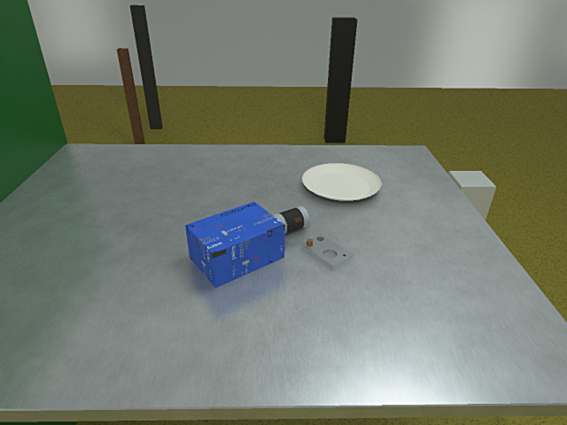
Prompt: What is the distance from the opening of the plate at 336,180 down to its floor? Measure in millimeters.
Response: Around 19 mm

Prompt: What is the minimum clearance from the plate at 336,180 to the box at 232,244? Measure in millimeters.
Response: Around 208 mm

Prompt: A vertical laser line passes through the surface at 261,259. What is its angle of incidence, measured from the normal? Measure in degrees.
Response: Around 90°

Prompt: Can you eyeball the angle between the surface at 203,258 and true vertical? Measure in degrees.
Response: Around 0°

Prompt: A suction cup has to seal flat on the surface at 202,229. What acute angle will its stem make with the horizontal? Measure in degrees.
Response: Around 90°

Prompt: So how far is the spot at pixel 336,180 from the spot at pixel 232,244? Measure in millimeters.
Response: Around 488 mm

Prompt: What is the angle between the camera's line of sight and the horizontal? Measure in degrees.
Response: Around 32°

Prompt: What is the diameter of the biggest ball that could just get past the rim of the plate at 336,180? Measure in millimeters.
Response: Around 210 mm

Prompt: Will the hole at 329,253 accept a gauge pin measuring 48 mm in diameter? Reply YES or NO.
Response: NO

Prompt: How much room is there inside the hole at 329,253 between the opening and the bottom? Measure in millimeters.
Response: Around 7 mm

